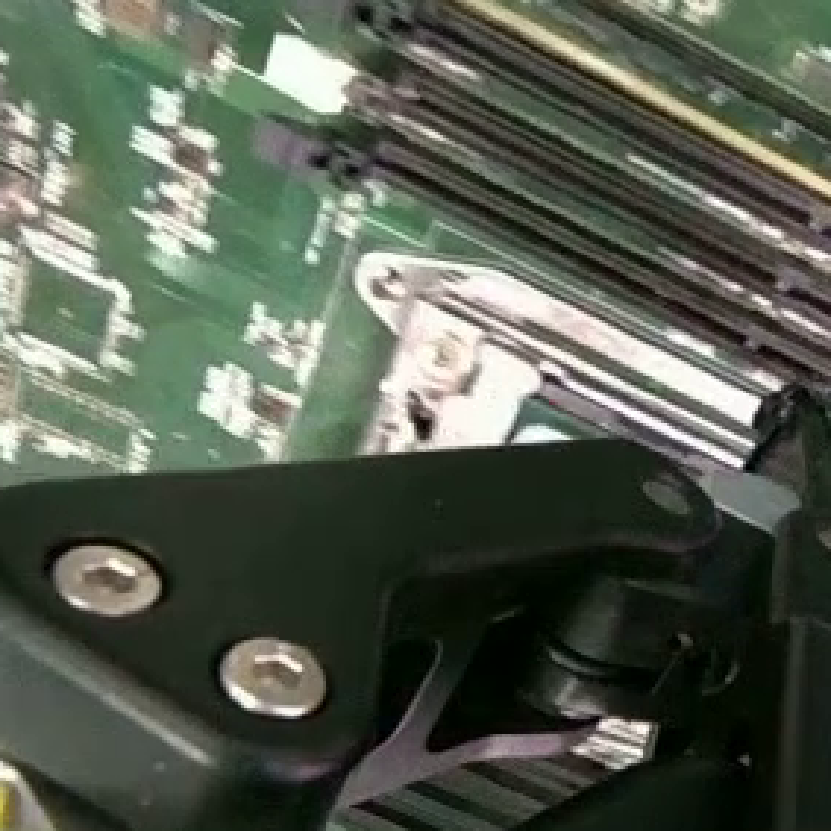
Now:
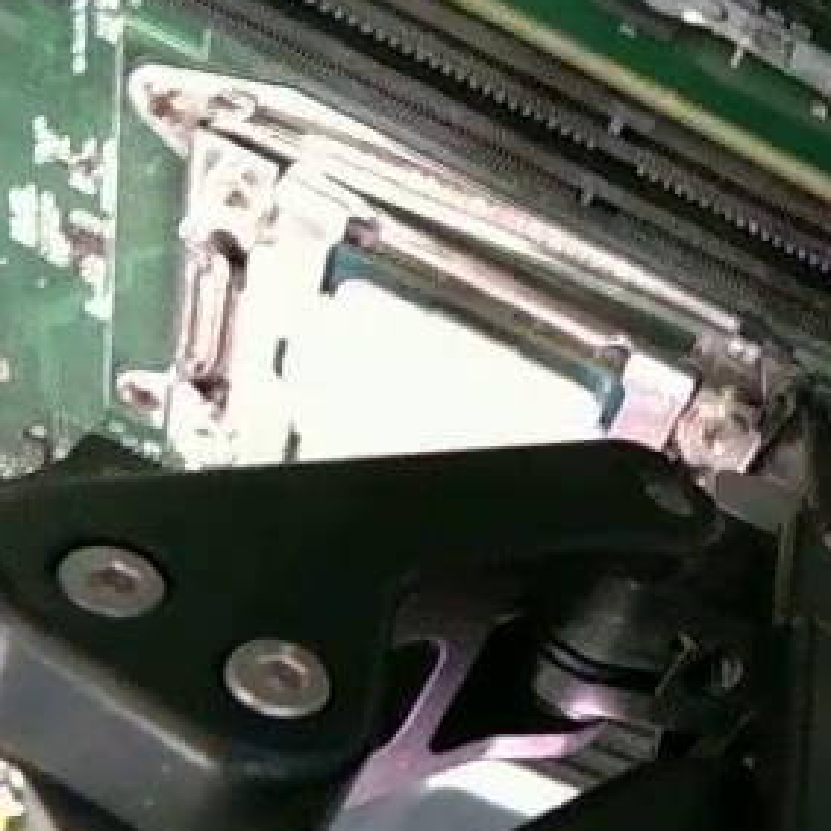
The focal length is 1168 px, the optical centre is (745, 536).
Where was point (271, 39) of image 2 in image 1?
[498, 225]
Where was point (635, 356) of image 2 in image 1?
hidden
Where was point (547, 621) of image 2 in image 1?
on the gripper
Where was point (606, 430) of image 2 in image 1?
hidden
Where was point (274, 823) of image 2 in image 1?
on the gripper
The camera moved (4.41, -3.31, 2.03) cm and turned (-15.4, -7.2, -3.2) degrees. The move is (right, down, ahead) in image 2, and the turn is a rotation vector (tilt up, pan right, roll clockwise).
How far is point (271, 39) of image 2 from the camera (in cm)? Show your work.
Same point in image 1: (498, 225)
Lens distortion: small
Without the rotation = (498, 225) rotated by (15.4, 7.2, 3.2) degrees = (658, -148)
Disparity in x = 658 - 271 = 387 px
Pixels from centre = 658 - 745 = -87 px
Depth = (focal length · move right - pixels from centre · move ahead) / disparity = (1168 · 4.41 - (-87) · 2.03) / 387 = (5150.88 - (-176.61)) / 387 = 5327.49 / 387 = 13.8 cm
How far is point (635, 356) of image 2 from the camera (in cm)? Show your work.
Same point in image 1: hidden, so can't triangulate
Depth by eye ≈ 15.6 cm
